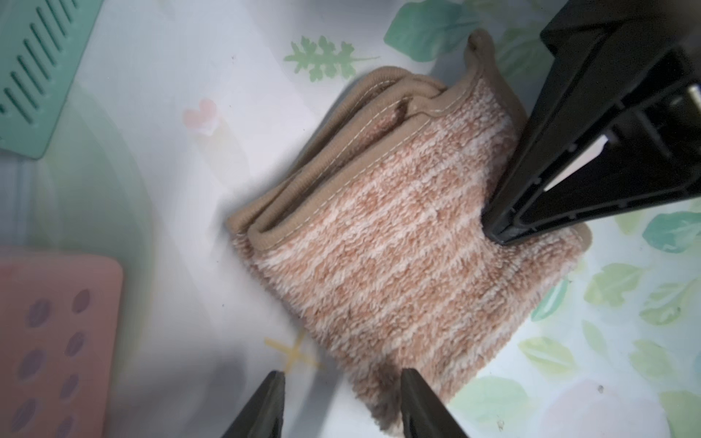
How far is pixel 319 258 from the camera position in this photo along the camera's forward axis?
0.106 meters

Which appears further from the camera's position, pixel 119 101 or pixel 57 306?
pixel 119 101

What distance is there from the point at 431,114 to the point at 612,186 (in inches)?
2.96

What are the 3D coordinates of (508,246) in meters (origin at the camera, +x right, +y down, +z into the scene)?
(0.079, 0.008, 0.119)

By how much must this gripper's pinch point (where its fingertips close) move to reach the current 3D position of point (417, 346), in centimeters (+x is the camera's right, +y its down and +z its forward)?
(3.2, -0.1, 1.4)

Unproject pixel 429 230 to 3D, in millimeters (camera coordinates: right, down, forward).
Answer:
(39, 1, 113)

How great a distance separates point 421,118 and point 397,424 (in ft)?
0.419

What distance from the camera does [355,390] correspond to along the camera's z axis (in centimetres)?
10.5

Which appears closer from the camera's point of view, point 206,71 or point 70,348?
point 70,348

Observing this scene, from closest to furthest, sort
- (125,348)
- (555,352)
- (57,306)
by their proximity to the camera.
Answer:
(57,306) → (125,348) → (555,352)

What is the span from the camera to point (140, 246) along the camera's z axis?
0.112 m

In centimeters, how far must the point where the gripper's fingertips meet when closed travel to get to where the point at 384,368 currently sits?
2.0

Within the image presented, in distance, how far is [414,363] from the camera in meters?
0.108

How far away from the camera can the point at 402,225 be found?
0.364 ft

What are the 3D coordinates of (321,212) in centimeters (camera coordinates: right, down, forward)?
(-1.0, -0.6, 10.4)

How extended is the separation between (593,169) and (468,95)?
0.060m

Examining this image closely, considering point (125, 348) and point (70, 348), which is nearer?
point (70, 348)

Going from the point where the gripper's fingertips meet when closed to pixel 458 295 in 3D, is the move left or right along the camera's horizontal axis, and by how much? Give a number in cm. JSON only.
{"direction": "right", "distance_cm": 5.3}

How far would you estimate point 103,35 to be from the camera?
11.1 centimetres

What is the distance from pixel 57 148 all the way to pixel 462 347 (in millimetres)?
200

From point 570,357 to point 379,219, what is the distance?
13.1cm

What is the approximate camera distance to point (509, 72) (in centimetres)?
13.0

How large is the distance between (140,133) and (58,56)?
3.7 centimetres

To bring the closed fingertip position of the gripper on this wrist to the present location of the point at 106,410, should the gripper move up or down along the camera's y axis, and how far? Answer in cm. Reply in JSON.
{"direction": "down", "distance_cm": 2.5}

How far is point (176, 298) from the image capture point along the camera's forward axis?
11.3 cm

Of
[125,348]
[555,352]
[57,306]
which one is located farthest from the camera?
[555,352]

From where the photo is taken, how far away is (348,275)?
0.107 m
